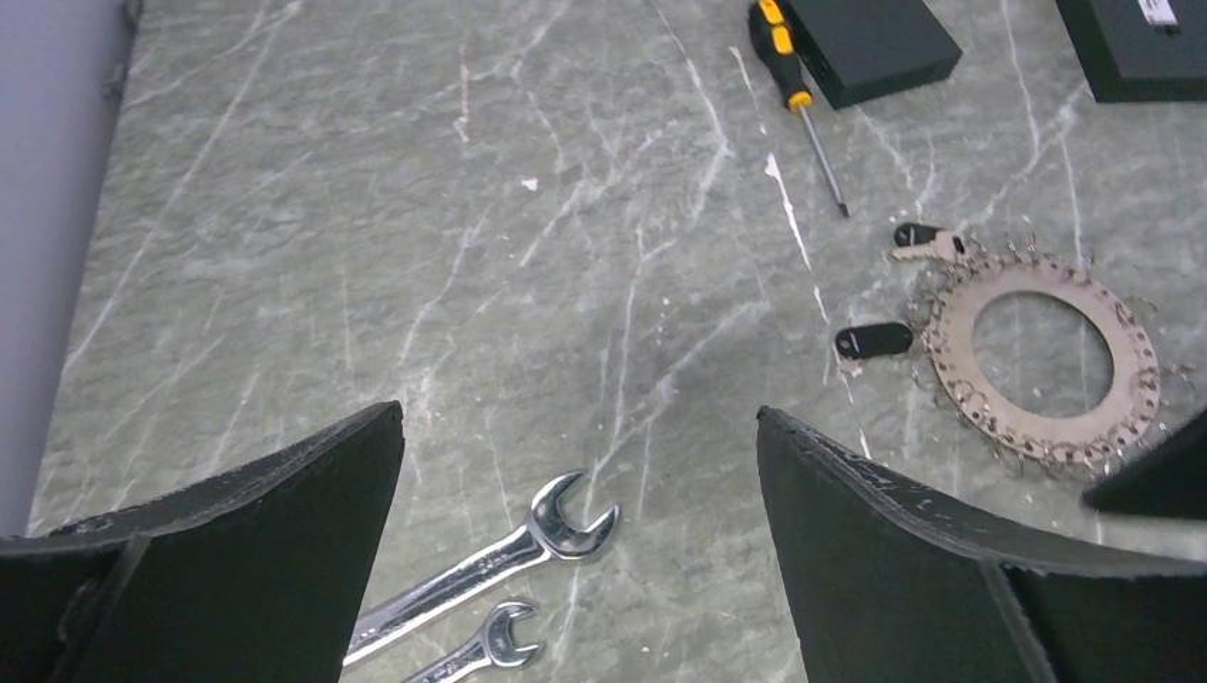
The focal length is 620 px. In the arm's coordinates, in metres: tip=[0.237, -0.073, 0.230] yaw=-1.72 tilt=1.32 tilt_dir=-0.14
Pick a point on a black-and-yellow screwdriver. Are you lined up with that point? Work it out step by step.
Black-and-yellow screwdriver: pixel (769, 27)
Going straight down, the gripper lands at: (593, 539)
Offset right in the image ≈ 0.129 m
Offset up in the image ≈ 0.375 m
Image right, in the arm's axes = (cos(yaw), sin(yaw)) = (cos(-1.72), sin(-1.72)) = (-0.149, -0.989)
Image up, in the arm's axes = (-sin(yaw), cos(yaw)) = (0.989, -0.149)
Move = offset right × image right + offset up × image up = 0.129 × (-0.149, -0.989) + 0.375 × (0.989, -0.149) = (0.352, -0.183) m
New position = tip + move = (0.237, -0.073) + (0.352, -0.183) = (0.589, -0.256) m
Length of the move = √(0.352² + (-0.183)²) = 0.397 m
Lined up (within 0.02 m)? 0.397 ≥ 0.02, so no
